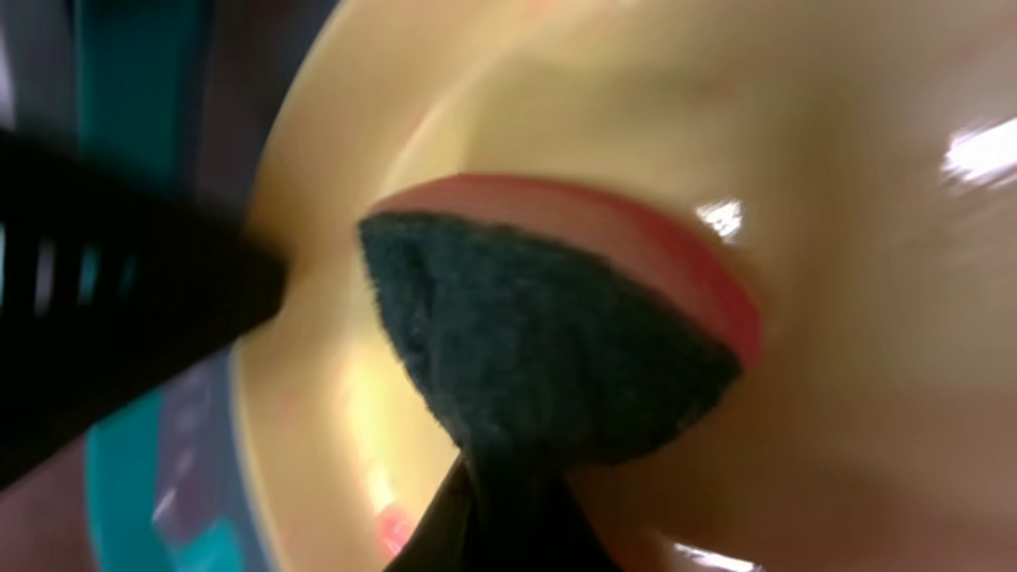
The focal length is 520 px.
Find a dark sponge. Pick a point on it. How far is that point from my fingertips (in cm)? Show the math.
Where the fingertips would meet: pixel (502, 473), depth ≈ 9.5 cm
Dark sponge: pixel (566, 372), depth ≈ 7.5 cm
Forward = object depth − fingertip depth = 7.5 − 9.5 = -2.0 cm
Right of the fingertips ≈ 0.9 cm
Down from the fingertips ≈ -2.2 cm
Distance = √(forward² + right² + down²) = √((-2.0)² + 0.9² + (-2.2)²) = 3.1 cm
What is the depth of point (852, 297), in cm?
6.9
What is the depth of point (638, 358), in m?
0.075
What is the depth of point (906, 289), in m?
0.066
